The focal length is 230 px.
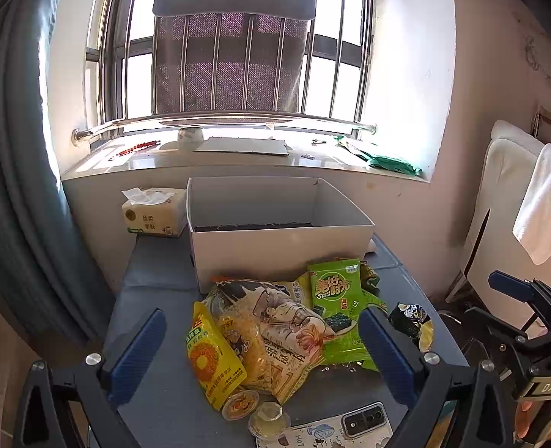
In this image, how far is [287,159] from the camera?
624 millimetres

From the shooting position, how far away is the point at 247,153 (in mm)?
643

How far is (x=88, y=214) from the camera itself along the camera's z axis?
20.04 inches

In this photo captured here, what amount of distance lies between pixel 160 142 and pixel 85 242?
0.437 metres

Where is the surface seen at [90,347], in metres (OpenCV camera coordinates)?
(-0.684, 0.448, 0.568)

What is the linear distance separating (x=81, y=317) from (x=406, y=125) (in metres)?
1.367

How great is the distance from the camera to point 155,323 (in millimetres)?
88

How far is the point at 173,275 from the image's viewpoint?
1.230 feet

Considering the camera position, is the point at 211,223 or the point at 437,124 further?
the point at 437,124

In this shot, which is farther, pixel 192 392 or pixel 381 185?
pixel 381 185

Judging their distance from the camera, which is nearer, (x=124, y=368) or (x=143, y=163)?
(x=124, y=368)

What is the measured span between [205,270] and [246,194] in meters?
0.217

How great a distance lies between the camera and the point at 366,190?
65.7cm

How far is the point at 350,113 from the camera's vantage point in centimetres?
100.7

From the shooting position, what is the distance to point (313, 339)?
21.5 cm

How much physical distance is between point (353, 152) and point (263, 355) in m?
0.789

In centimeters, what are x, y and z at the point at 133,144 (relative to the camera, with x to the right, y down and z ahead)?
(-52.4, -30.9, 72.2)

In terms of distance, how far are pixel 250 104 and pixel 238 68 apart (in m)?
0.169

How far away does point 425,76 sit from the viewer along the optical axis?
0.605m

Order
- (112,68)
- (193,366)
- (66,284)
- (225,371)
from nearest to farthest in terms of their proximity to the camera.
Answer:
(225,371) < (193,366) < (66,284) < (112,68)

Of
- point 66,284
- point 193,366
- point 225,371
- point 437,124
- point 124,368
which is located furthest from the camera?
point 437,124

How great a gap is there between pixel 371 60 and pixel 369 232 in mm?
1045

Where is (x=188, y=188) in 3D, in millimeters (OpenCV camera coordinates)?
(-158, -66, 401)
